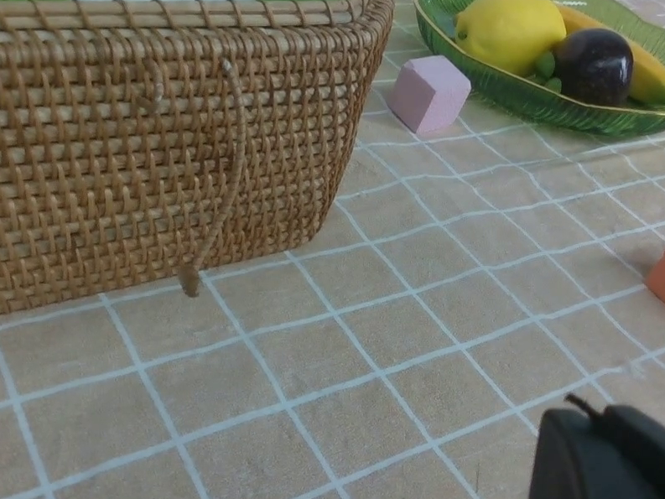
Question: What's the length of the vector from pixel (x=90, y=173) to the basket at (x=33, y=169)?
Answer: 0.022 m

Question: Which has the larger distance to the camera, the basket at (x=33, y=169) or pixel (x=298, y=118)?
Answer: Pixel (x=298, y=118)

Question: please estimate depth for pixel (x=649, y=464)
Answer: 0.099 m

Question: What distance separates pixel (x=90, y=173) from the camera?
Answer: 0.284 m

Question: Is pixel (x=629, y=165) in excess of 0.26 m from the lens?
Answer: Yes

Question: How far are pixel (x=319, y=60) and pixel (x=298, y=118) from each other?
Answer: 0.026 m

